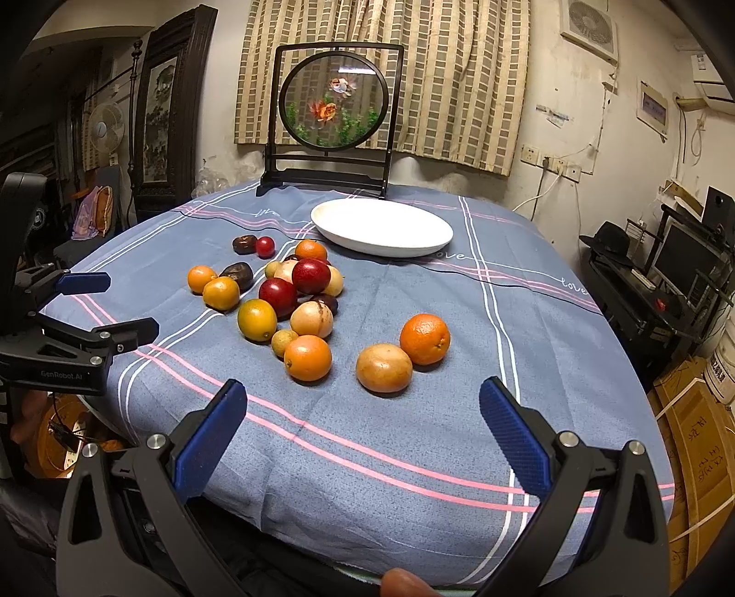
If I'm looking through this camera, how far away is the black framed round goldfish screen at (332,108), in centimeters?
62.8 cm.
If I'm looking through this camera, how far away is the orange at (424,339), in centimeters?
23.4 cm.
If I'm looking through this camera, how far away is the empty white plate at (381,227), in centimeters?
53.4 cm.
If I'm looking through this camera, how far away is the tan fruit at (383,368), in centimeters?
21.3 cm.
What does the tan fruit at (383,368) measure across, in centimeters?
4.6 cm.
